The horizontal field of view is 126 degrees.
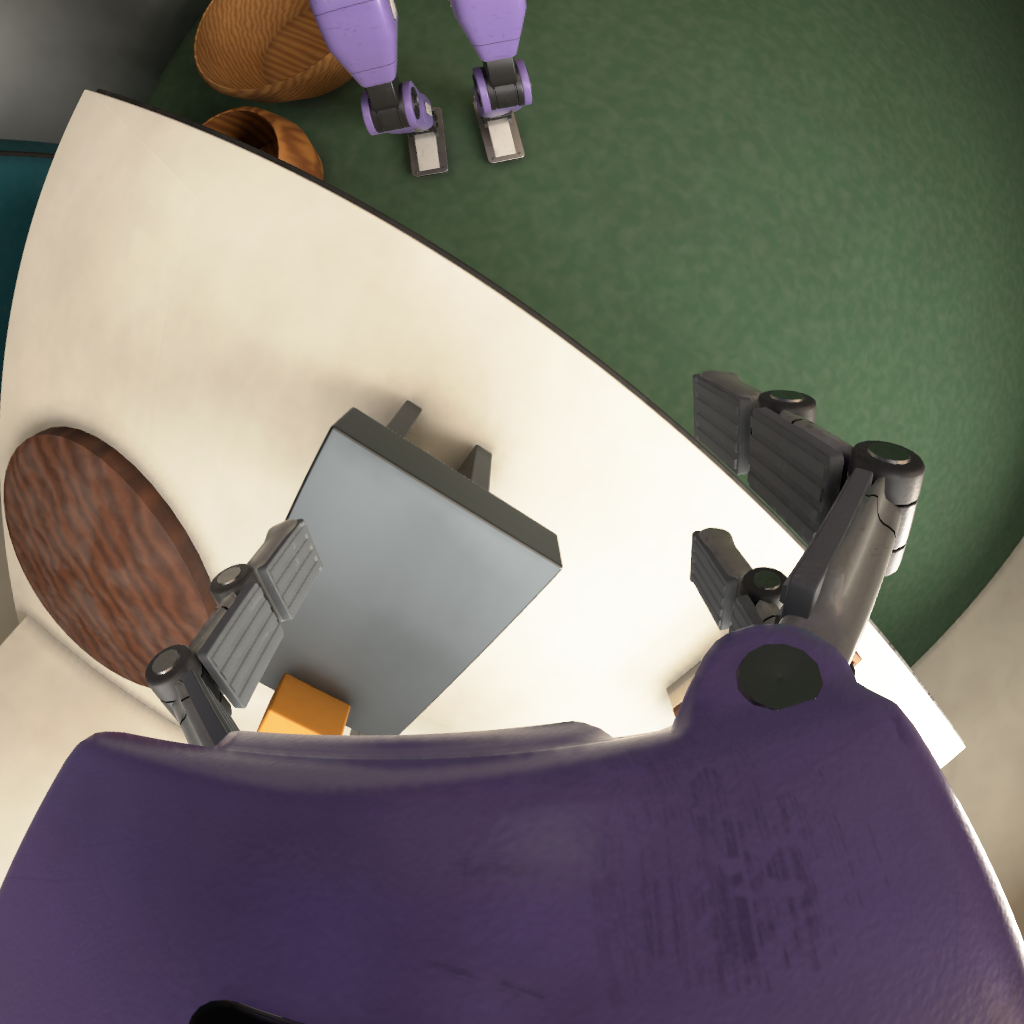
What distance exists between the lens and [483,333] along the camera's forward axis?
36.8cm

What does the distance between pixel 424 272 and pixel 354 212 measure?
8.3 centimetres

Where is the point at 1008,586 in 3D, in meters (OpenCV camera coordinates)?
(3.021, 0.453, 1.631)

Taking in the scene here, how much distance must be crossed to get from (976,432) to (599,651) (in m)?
2.226

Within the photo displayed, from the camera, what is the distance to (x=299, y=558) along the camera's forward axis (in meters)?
0.139

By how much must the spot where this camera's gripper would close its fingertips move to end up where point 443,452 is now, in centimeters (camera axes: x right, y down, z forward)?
(-5.7, -5.5, 27.2)

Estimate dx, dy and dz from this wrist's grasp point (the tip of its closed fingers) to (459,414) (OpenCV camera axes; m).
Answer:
(-0.041, -0.087, 0.255)

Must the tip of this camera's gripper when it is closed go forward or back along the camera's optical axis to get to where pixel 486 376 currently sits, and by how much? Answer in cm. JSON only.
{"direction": "forward", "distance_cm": 23.9}

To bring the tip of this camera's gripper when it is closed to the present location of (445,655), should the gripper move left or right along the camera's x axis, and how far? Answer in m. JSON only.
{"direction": "left", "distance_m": 0.033}

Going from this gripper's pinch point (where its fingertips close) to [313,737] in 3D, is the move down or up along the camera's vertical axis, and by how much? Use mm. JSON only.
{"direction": "down", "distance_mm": 23}

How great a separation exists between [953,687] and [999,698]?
338 mm

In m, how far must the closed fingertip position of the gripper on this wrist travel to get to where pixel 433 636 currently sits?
0.128

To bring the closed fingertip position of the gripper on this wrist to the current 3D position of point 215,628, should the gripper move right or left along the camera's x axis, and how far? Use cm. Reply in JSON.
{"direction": "left", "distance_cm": 6.9}

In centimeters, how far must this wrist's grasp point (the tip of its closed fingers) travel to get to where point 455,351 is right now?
26.9

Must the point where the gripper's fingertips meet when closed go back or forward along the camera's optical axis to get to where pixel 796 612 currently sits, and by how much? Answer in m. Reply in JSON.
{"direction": "back", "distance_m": 0.102}

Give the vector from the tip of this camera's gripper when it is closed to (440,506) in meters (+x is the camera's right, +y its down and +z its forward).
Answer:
(-0.028, -0.003, 0.064)

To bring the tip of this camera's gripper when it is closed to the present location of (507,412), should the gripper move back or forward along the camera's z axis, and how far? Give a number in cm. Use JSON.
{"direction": "forward", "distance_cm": 25.5}

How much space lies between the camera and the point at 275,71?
79.1 centimetres

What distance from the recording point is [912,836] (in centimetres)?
1.6

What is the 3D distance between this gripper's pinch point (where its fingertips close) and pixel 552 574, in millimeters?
91
